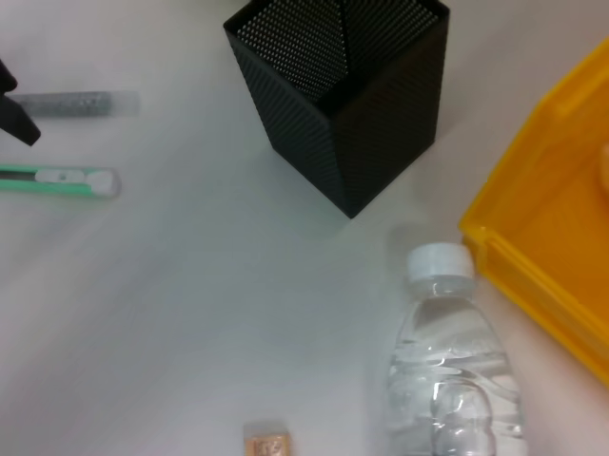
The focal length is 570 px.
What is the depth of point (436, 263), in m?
0.267
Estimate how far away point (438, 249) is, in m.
0.269
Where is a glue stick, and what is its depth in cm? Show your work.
Location: (76, 102)
Endpoints: (74, 92), (74, 118)
Apparent span = 118 - 92 = 26 px
Physical span ≈ 1.7 cm
Depth = focal length * physical span / apparent span = 570 * 1.7 / 26 = 37.3 cm
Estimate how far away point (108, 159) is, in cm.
36.8
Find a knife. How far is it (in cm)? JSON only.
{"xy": [56, 179], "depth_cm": 35.9}
